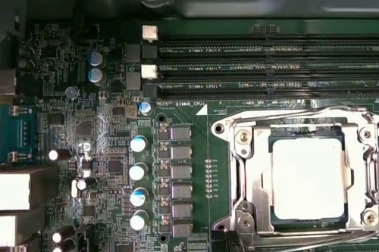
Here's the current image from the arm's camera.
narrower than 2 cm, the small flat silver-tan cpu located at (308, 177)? No.
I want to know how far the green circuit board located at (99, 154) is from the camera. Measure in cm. 16.5 cm.
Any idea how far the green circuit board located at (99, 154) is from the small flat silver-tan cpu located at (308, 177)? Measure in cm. 11.4 cm.
